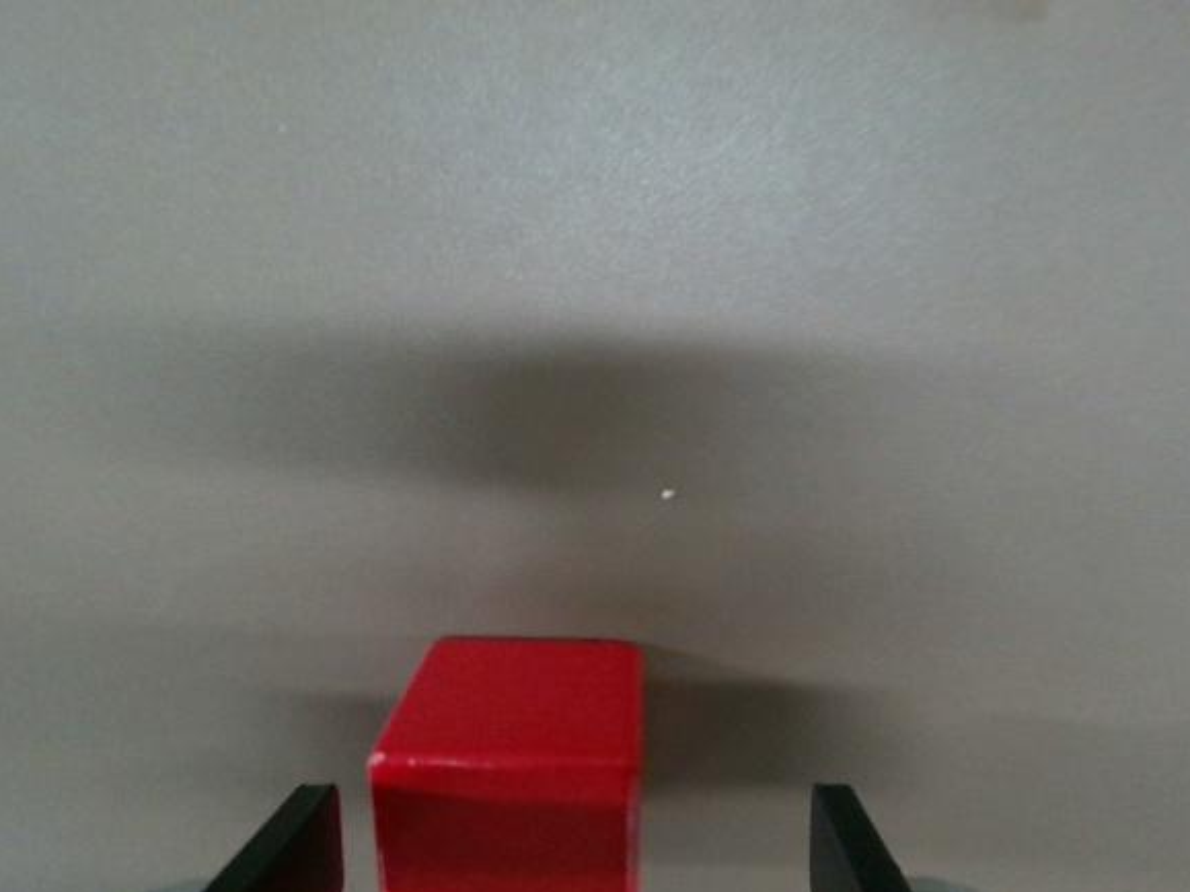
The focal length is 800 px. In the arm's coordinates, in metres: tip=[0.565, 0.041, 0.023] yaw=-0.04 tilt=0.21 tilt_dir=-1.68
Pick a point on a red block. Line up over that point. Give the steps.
Red block: pixel (508, 798)
Going straight down, the gripper lands at: (577, 803)
Offset right in the picture: about -0.011 m
Offset up in the picture: about 0.015 m
Picture right, in the arm's axes = (cos(yaw), sin(yaw)) = (cos(-0.04), sin(-0.04)) = (0.999, -0.040)
Picture up, in the arm's axes = (-sin(yaw), cos(yaw)) = (0.040, 0.999)
Move = offset right * picture right + offset up * picture up = -0.011 * (0.999, -0.040) + 0.015 * (0.040, 0.999) = (-0.010, 0.015) m
Goal = tip + move = (0.565, 0.041) + (-0.010, 0.015) = (0.555, 0.056) m
Length of the move = sqrt((-0.010)^2 + 0.015^2) = 0.018 m
Lined up before moving (within 0.02 m)? 0.018 < 0.02, so yes
